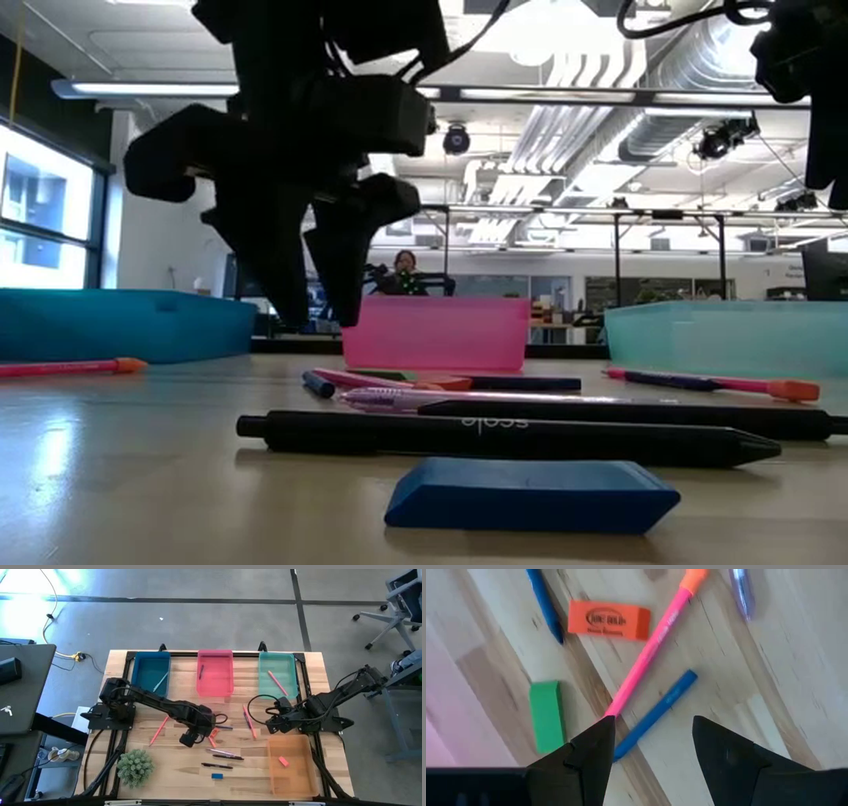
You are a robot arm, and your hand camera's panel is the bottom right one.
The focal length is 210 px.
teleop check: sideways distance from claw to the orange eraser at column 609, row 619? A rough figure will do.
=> left by 28mm
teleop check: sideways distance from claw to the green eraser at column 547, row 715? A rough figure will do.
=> left by 72mm
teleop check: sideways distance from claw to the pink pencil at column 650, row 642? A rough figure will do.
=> left by 3mm
